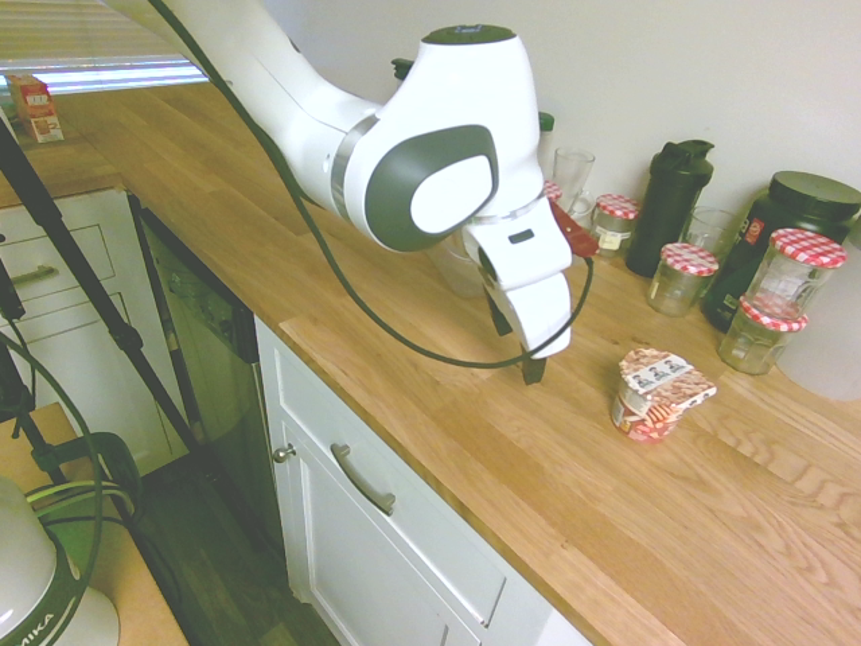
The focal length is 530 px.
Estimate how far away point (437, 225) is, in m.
0.366
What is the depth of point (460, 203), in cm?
36.8
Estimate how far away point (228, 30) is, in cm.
33.4
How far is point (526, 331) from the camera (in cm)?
44.2
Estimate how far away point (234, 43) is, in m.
0.343
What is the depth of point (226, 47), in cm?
34.1
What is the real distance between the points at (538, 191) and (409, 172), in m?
0.140
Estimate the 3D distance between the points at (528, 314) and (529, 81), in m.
0.175
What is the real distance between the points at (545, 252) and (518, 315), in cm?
5.6
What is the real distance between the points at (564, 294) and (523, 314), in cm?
3.7
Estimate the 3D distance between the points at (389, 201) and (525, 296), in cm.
14.6
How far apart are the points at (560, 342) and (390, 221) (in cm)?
19.2
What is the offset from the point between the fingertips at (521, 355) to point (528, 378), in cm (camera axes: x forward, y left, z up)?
-4.7, 0.1, -2.1
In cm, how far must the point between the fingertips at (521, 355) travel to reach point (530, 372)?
6.0
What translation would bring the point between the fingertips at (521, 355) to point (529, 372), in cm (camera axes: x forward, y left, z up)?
-5.9, 0.2, -1.3
